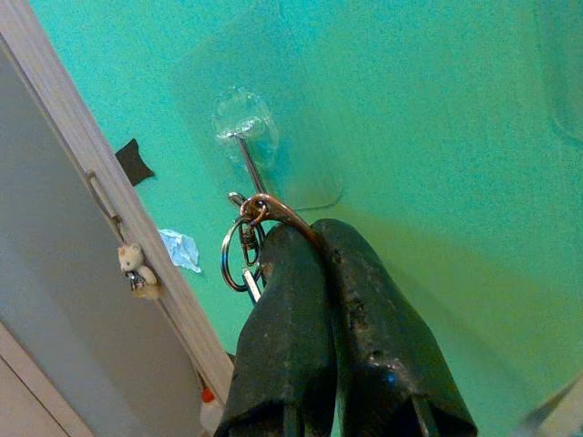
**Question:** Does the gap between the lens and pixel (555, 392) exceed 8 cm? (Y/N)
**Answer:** Y

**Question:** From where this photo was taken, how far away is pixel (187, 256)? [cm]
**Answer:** 20.2 cm

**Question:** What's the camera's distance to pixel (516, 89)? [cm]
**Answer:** 7.7 cm

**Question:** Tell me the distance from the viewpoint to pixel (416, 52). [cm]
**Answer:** 8.4 cm

